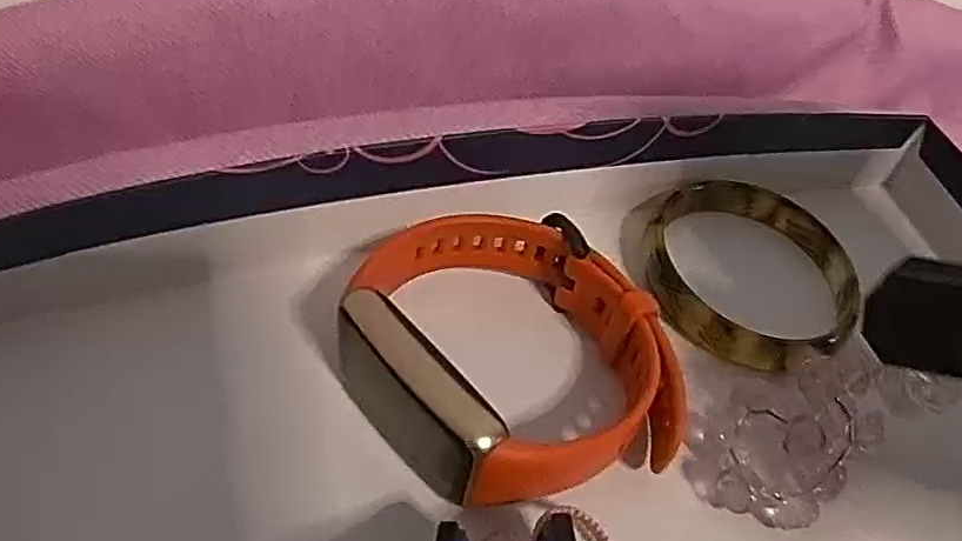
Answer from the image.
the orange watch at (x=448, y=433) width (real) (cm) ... 6.6
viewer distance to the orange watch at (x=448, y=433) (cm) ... 12.3
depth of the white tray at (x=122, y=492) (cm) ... 12.7
